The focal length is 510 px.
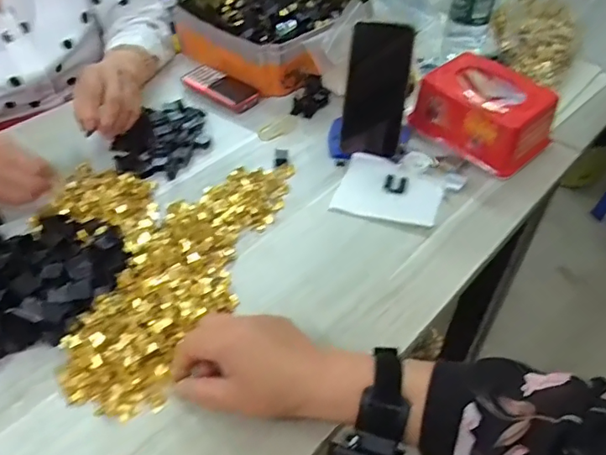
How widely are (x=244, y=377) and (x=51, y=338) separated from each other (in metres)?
0.188

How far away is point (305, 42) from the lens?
2.377 ft

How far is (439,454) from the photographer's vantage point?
391mm

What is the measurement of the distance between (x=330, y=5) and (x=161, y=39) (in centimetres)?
32.7

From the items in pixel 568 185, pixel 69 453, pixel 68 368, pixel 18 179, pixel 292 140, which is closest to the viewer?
pixel 69 453

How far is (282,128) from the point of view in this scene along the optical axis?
0.696m

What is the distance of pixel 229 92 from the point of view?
2.457 feet

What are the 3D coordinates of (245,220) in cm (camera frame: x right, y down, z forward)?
(-6.4, -0.8, 56.3)

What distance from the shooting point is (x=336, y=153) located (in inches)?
26.12

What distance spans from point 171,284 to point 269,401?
159 millimetres

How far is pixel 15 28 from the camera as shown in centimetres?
75.8

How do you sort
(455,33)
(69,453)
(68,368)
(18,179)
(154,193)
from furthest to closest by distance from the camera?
1. (455,33)
2. (154,193)
3. (18,179)
4. (68,368)
5. (69,453)

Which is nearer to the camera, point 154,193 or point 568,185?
point 154,193

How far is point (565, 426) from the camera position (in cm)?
31.4

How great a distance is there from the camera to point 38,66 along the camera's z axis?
2.571 ft

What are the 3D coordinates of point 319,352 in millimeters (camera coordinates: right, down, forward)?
(13, 96, 393)

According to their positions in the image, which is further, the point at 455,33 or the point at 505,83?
the point at 455,33

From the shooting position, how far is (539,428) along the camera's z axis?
0.325m

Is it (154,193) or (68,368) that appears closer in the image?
(68,368)

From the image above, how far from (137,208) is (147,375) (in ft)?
0.735

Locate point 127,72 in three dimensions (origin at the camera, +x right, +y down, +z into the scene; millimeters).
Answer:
(-224, -197, 648)

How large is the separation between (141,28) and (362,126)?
15.63 inches

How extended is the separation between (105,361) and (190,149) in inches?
12.04
